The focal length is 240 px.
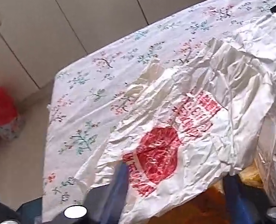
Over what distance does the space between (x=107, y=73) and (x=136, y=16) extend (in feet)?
3.097

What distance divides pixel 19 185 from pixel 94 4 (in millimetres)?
932

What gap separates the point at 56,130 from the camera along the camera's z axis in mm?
291

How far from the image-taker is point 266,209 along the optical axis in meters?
0.072

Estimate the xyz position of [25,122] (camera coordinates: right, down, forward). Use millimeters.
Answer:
(-671, 64, 1287)

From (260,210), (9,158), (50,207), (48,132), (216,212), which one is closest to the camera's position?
(260,210)

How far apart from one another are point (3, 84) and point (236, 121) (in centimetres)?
143.6

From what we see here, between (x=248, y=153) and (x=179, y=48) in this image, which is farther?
(x=179, y=48)

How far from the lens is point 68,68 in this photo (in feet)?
1.349

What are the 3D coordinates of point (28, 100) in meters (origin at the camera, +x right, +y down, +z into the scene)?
(-0.682, -0.067, 1.350)

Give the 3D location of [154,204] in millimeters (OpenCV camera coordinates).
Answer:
(7, 45, 110)

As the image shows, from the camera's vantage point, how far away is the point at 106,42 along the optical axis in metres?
1.240

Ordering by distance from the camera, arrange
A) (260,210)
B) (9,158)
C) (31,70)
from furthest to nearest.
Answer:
(31,70)
(9,158)
(260,210)

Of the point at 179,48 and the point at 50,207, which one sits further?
the point at 179,48

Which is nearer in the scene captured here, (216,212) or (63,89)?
(216,212)

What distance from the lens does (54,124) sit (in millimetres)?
303

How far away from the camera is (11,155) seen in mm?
1127

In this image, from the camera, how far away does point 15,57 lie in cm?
116.9

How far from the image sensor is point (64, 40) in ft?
3.884

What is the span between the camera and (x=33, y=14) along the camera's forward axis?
1057 millimetres

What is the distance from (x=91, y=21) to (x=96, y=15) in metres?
0.041

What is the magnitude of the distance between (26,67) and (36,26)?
9.85 inches

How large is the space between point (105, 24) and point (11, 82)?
647mm
